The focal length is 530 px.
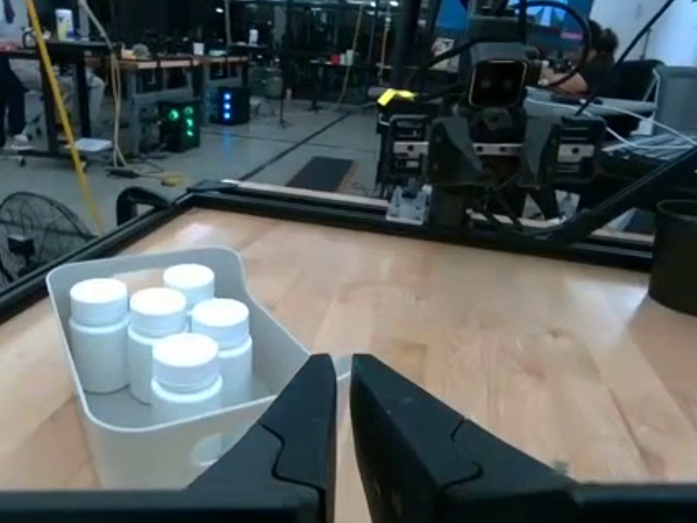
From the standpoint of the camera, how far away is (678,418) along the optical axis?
0.415 meters

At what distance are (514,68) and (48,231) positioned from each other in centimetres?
155.9

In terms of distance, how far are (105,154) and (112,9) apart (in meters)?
1.257

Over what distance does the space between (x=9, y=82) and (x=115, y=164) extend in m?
1.152

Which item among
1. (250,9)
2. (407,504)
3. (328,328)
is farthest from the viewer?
(250,9)

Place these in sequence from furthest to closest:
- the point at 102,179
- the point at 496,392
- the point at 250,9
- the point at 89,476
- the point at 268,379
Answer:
the point at 250,9, the point at 102,179, the point at 496,392, the point at 268,379, the point at 89,476

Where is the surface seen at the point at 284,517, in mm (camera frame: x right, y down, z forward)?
(-4, 17, 34)

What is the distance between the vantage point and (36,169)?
407.0 centimetres

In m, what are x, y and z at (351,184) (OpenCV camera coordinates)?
(0.011, -0.580, 4.076)

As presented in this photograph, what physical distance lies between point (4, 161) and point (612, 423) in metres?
4.991

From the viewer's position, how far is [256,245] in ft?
2.169

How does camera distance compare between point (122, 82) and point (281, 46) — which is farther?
point (281, 46)

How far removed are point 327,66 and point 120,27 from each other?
2.027m

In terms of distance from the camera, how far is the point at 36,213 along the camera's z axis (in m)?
1.652

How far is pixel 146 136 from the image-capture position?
16.329 feet

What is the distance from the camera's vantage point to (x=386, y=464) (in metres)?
0.081

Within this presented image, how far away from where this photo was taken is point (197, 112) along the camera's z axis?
17.235 feet

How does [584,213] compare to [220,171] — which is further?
[220,171]

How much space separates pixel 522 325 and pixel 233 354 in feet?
1.034

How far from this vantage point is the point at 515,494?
45 millimetres

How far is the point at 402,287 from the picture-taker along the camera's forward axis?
587 mm

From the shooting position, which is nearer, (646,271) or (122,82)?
(646,271)

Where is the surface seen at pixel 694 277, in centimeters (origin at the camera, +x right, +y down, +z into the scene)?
(34.9, 1.7, 57.8)
